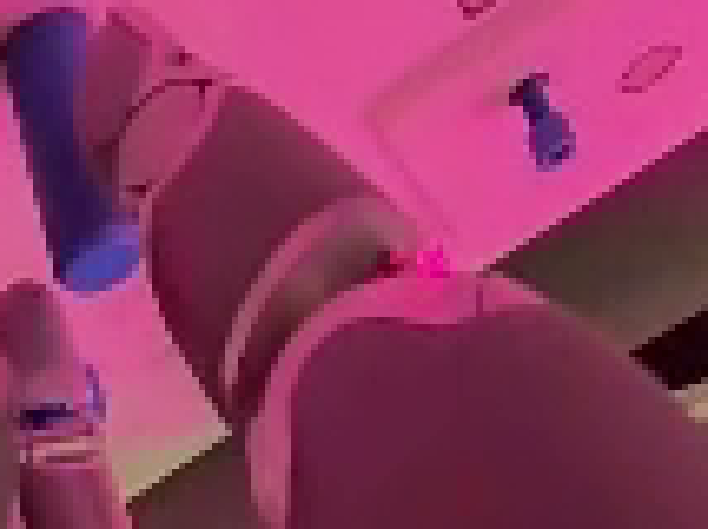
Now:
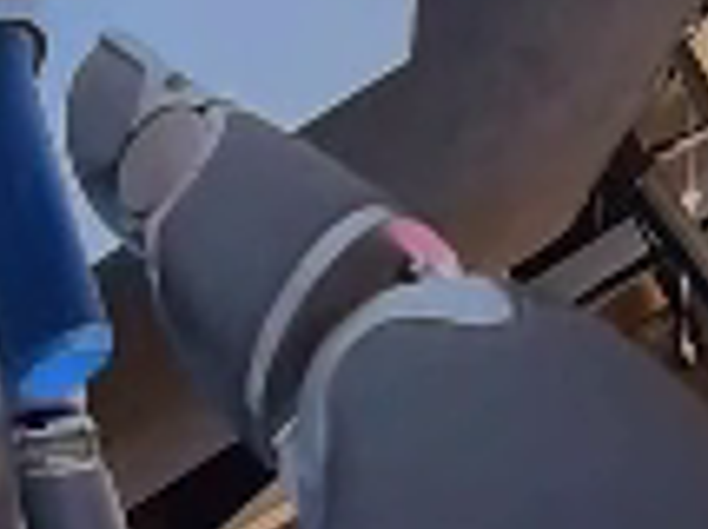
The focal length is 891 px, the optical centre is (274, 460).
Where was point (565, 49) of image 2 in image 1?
out of view
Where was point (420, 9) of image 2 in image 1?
out of view
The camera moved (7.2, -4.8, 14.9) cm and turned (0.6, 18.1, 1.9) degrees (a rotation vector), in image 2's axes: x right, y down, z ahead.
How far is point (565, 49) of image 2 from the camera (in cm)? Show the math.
Match in image 1: out of view, so can't triangulate
Estimated depth ~ 28.5 cm
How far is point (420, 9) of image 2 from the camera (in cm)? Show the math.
Match in image 1: out of view, so can't triangulate
Estimated depth ~ 20.8 cm
